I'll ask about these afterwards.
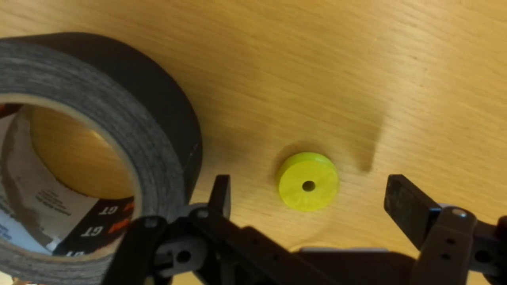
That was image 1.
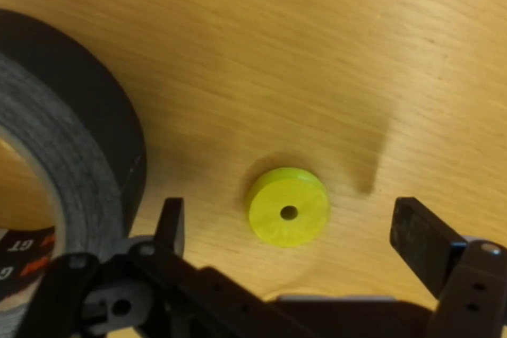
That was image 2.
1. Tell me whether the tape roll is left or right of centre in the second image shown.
left
